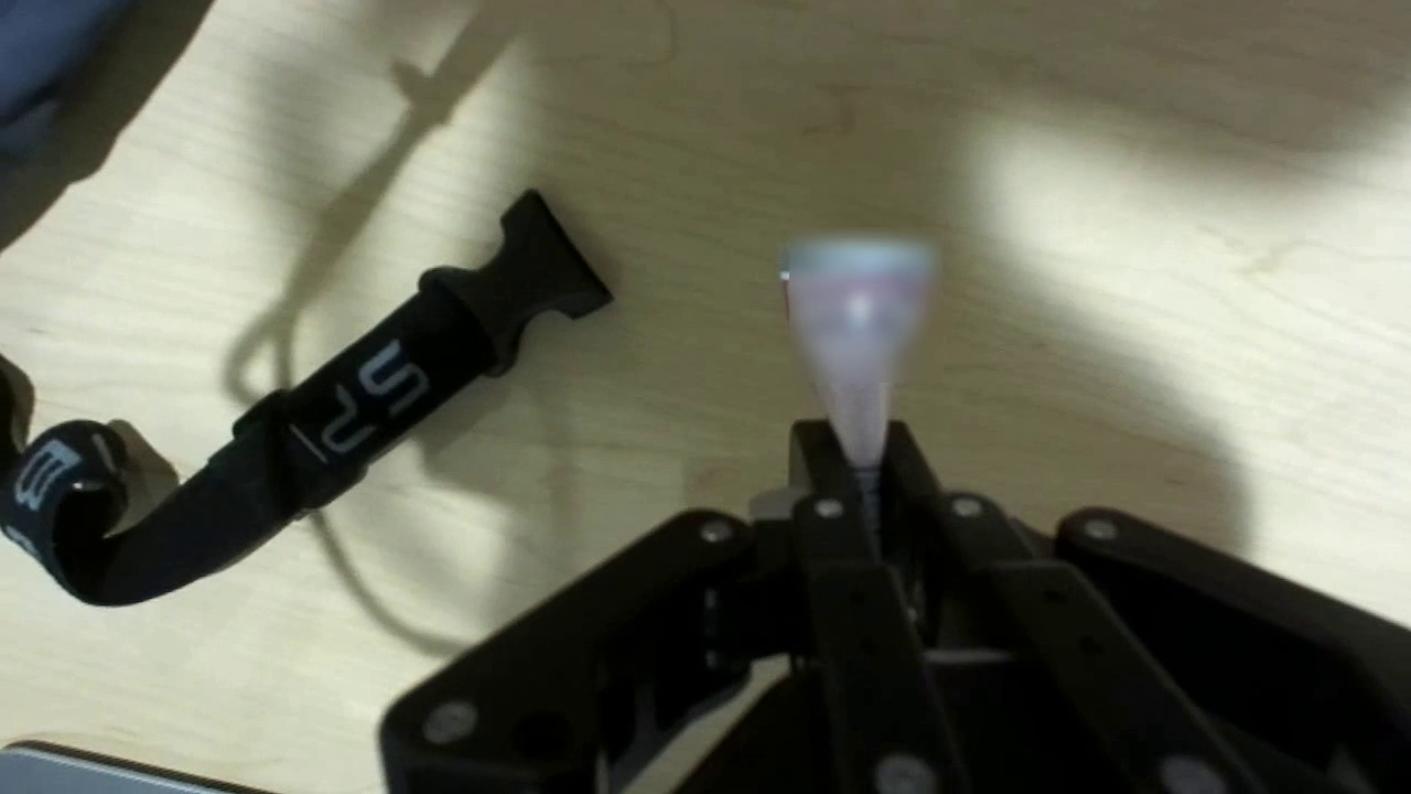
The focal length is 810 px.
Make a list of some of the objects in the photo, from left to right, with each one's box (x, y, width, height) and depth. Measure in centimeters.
- blue fabric: [0, 0, 136, 161]; 16.8 cm
- black lanyard strap: [0, 192, 612, 413]; 19.2 cm

